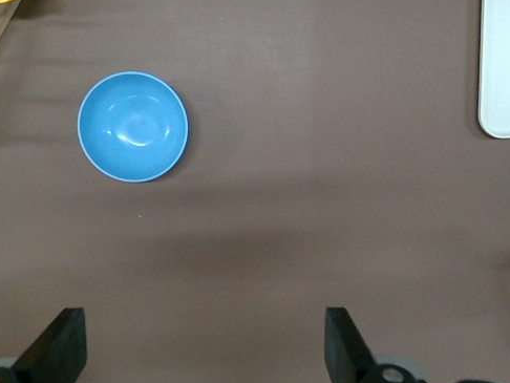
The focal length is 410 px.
**Question:** Project the fingertip-to-blue bowl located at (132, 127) vector onto the approach axis: how long is it? Reply in plain English.
**Answer:** Roughly 14.7 inches ahead of the tips.

**Question:** What up/down adjustment of the end effector, in its own frame, centers it on the blue bowl? Reply in plain English.
**Answer:** Nudge it 3.0 inches up.

**Question:** Side of the blue bowl with respect to the end effector: left or right? Reply in plain English.
**Answer:** Left, judging by the image.

